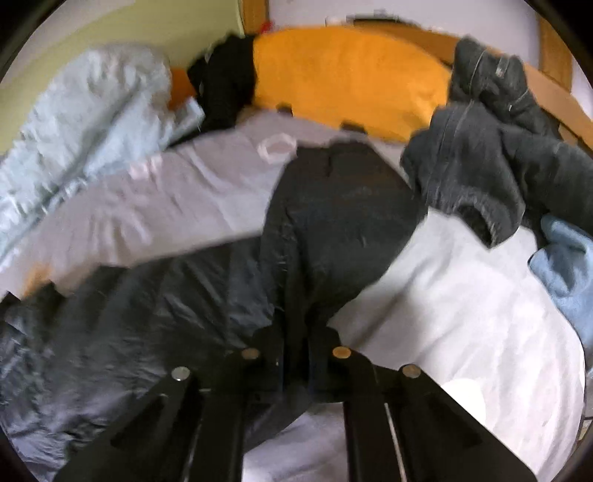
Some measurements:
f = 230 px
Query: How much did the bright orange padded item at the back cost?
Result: The photo doesn't show its price, so I can't tell.
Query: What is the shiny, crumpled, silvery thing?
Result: It looks like a bunched-up piece of silvery fabric, though I can't tell exactly what it's for.
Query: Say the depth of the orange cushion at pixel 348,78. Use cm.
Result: 30
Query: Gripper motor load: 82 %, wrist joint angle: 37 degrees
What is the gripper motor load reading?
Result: 82 %
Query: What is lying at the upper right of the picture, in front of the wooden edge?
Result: It is a piece of dark, faded clothing that looks like denim.
